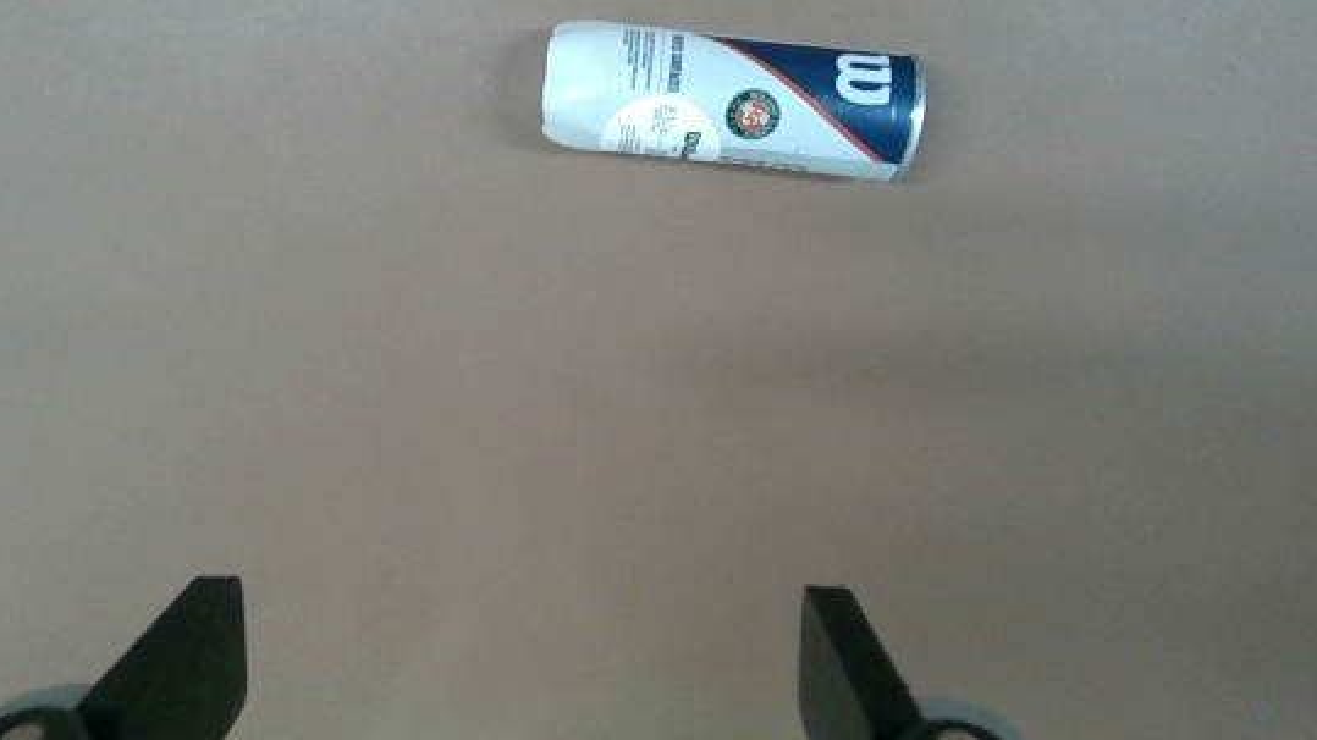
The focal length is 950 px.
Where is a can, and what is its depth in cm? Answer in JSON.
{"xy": [629, 89], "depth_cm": 53.0}
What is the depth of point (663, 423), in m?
0.649
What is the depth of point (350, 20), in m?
0.597
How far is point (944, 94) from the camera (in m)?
0.594
